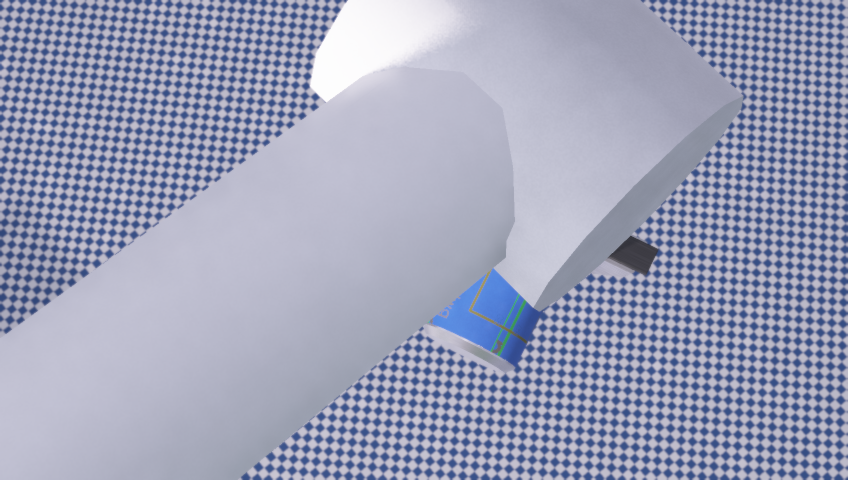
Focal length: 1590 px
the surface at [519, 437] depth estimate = 187.6 cm
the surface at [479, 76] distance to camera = 49.4 cm
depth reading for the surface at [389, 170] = 47.7 cm
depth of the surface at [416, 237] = 47.6 cm
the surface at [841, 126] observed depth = 198.1 cm
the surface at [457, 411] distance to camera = 188.4 cm
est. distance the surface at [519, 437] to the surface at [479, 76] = 141.4 cm
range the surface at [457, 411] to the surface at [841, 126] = 59.9 cm
